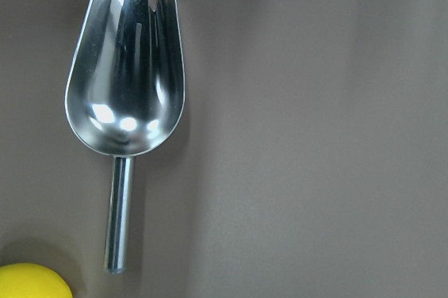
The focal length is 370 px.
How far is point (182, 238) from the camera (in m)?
0.349
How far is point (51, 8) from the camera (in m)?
0.329
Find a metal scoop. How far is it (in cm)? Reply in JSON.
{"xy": [125, 87], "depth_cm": 30.1}
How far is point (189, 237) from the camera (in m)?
0.349
